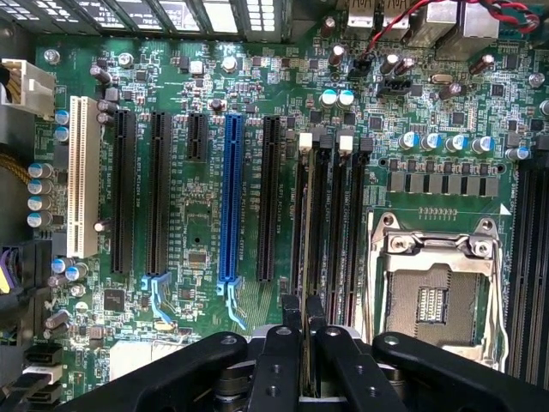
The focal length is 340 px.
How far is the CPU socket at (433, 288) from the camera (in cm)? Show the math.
Real span ≈ 7.6 cm
Opposite edges: (366, 286), (502, 292)
Span in pixels = √((502 − 366)² + (292 − 286)²) = 136 px
Depth = focal length × real span ÷ span in pixels = 340 × 7.6 ÷ 136 = 19.0 cm
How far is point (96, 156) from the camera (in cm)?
18.5
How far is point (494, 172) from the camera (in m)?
0.186
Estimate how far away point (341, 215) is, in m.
0.185
